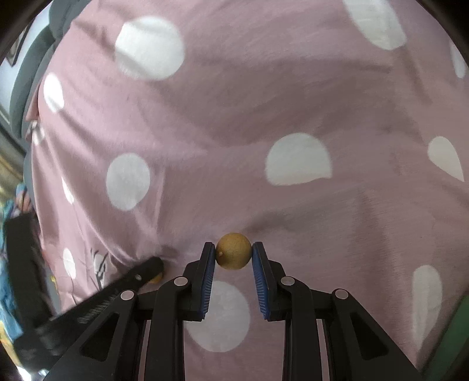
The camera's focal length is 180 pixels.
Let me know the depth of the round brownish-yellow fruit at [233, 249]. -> Somewhere near 110mm.
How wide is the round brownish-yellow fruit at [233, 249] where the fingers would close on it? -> Just about 23mm.
